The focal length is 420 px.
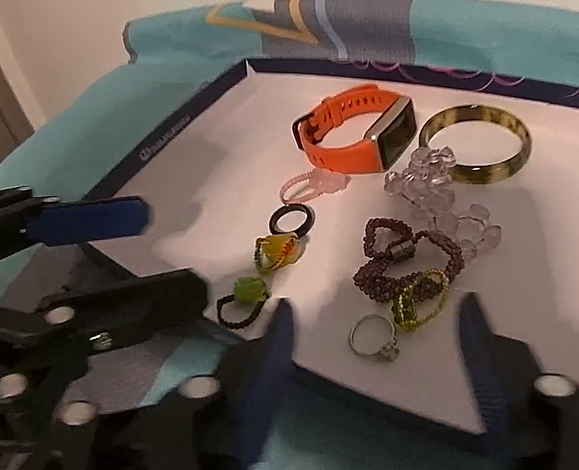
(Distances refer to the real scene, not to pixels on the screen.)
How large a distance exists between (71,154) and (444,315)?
361 millimetres

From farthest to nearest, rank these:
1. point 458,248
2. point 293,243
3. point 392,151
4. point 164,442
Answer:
point 392,151
point 293,243
point 458,248
point 164,442

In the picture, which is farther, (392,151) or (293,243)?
(392,151)

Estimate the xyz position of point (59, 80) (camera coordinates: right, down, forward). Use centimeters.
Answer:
(-61.1, -37.2, 91.8)

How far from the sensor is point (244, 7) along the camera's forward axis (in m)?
0.385

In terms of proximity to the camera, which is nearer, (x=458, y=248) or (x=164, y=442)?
(x=164, y=442)

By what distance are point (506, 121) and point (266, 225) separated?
146 mm

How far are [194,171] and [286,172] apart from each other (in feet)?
0.218

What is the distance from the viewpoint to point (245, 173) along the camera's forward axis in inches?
9.99

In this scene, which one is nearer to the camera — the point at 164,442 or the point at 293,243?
the point at 164,442

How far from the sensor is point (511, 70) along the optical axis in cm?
25.6

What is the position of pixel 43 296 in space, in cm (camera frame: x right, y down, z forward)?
(-16.2, 4.2, 23.9)

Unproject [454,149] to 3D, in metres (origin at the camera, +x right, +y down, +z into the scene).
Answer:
(0.089, -0.047, 0.214)

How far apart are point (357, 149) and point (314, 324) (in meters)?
0.090

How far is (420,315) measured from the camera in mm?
157

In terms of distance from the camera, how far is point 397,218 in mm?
194

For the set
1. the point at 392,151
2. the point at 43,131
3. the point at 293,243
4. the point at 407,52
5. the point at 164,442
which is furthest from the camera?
the point at 43,131

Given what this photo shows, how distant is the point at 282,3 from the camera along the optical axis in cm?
35.6

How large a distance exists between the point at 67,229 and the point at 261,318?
0.096 m

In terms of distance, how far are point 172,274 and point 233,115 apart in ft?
0.672

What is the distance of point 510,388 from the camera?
73 millimetres

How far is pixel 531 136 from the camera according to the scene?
18.9 centimetres

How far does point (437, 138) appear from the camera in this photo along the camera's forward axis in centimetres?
22.3
